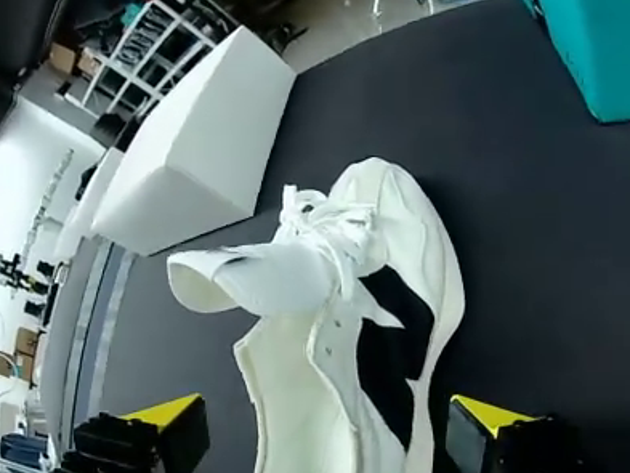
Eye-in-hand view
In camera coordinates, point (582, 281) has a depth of 17 cm.
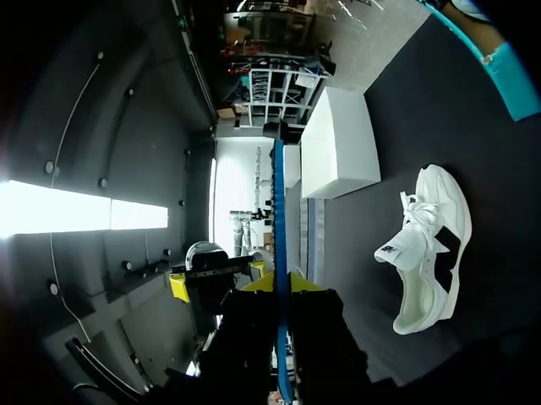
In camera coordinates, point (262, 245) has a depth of 446 cm.
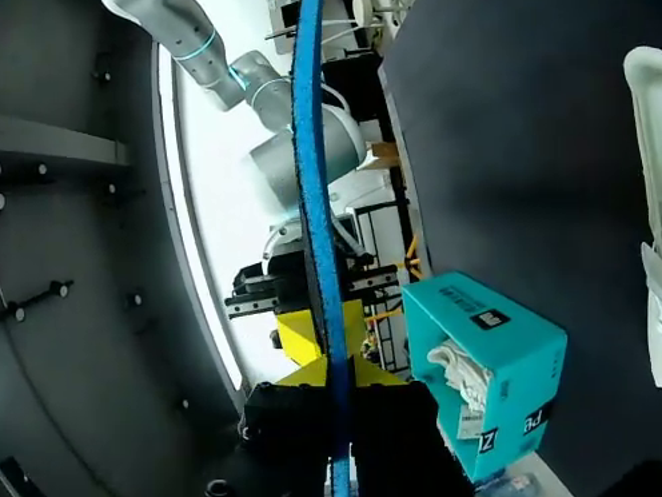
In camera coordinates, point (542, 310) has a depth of 36 cm.
